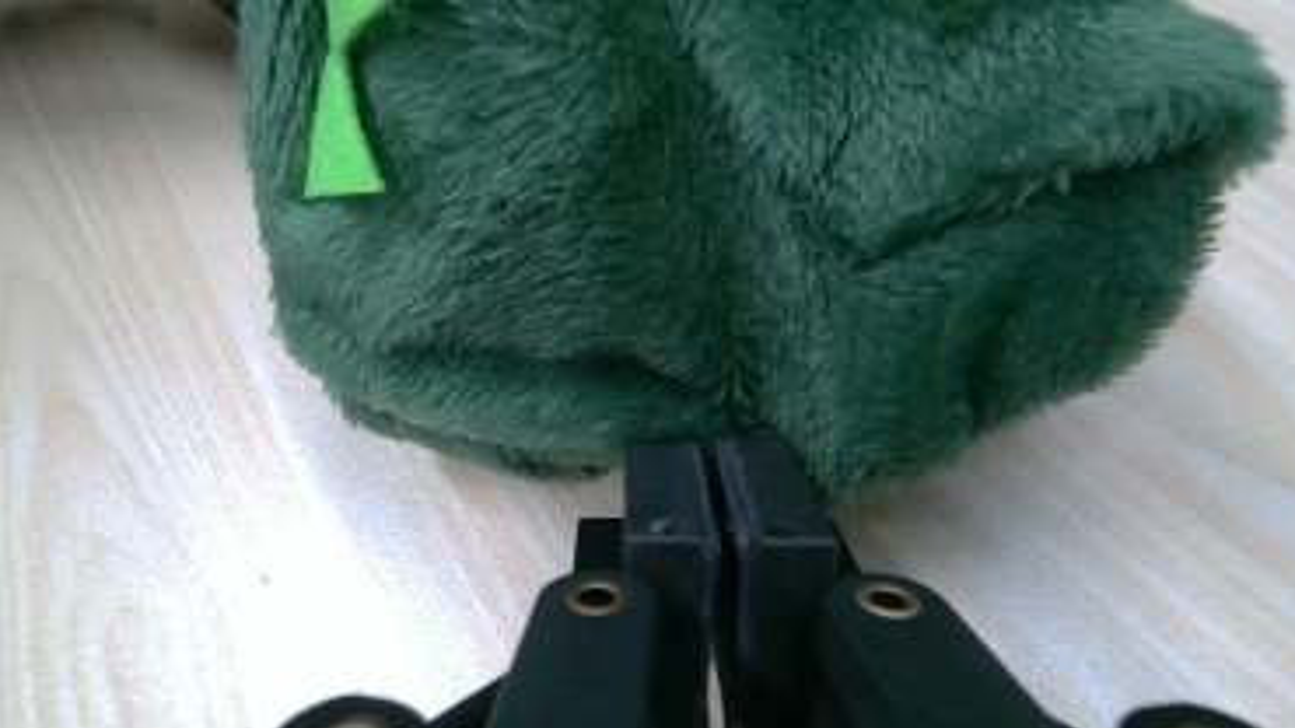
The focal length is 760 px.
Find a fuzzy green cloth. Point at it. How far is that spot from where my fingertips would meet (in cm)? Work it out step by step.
Where the fingertips would meet: pixel (681, 464), depth ≈ 11.2 cm
Fuzzy green cloth: pixel (820, 218), depth ≈ 9.2 cm
Ahead = object depth - fingertip depth = 9.2 - 11.2 = -2.0 cm
Right of the fingertips ≈ 1.5 cm
Down from the fingertips ≈ -3.1 cm
Straight-line distance = √(ahead² + right² + down²) = √((-2.0)² + 1.5² + (-3.1)²) = 4.0 cm
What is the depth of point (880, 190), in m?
0.09
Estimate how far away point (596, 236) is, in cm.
9.3
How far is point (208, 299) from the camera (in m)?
0.16
